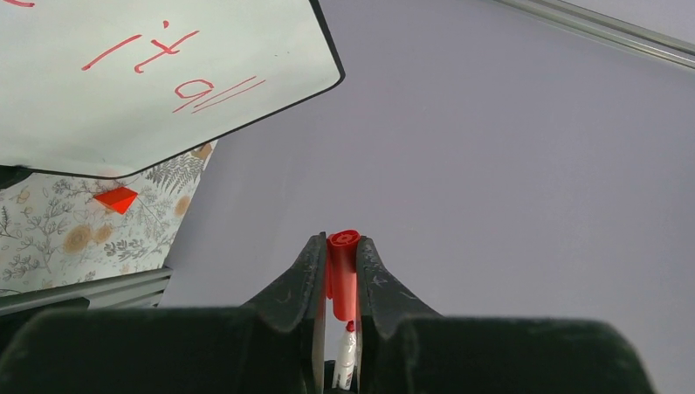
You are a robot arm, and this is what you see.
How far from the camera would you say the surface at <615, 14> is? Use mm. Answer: Roughly 655 mm.
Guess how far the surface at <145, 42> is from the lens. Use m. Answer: Depth: 0.228 m.
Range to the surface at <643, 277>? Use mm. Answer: About 662 mm from the camera.
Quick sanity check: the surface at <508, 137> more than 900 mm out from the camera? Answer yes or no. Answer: No
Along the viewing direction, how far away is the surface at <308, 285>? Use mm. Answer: It's 93 mm away.
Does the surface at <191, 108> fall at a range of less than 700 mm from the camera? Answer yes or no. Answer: Yes
